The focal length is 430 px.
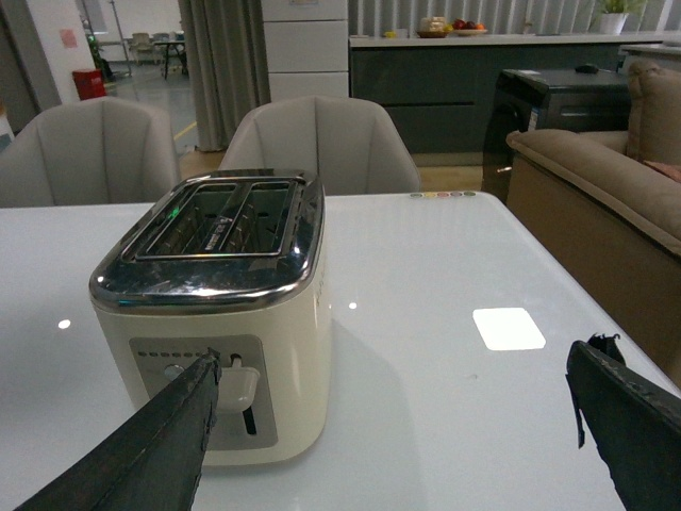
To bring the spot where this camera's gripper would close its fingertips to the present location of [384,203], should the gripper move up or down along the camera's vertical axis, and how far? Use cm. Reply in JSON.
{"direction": "up", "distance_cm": 13.5}

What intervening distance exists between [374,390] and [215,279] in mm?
237

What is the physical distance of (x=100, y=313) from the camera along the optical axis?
261mm

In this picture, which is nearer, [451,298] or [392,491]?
[392,491]

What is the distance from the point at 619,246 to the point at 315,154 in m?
0.845

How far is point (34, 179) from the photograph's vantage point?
1.023 metres

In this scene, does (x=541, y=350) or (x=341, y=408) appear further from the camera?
(x=541, y=350)

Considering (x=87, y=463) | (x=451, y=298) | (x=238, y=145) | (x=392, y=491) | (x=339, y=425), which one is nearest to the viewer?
(x=87, y=463)

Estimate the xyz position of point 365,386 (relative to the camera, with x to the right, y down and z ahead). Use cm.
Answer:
(2.4, 13.1, 43.7)

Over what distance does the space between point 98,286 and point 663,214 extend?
3.914ft

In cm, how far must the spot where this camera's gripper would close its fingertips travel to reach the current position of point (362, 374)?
36.7

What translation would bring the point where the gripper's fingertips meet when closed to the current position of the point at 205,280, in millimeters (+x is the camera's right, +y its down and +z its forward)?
(-93, -10, 163)

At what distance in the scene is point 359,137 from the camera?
1030 millimetres

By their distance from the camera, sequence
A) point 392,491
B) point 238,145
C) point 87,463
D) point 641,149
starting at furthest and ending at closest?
1. point 641,149
2. point 238,145
3. point 392,491
4. point 87,463

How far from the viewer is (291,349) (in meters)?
0.283

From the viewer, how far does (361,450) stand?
37.5 centimetres

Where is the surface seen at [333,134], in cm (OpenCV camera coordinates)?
(-2.2, -31.0, 104.3)

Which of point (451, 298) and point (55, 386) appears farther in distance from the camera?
point (451, 298)

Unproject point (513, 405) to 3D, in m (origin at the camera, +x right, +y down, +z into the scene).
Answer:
(0.168, 0.142, 0.415)

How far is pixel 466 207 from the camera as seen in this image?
2.690 feet

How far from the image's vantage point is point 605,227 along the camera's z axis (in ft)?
3.878

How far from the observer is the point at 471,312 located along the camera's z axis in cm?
54.1

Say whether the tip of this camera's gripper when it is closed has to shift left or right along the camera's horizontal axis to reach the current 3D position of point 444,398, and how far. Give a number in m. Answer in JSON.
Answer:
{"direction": "right", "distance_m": 0.094}

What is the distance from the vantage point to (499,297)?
1.862 feet

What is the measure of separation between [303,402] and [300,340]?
60 millimetres

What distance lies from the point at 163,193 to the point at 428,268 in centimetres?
65.9

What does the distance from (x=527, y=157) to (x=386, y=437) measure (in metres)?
1.522
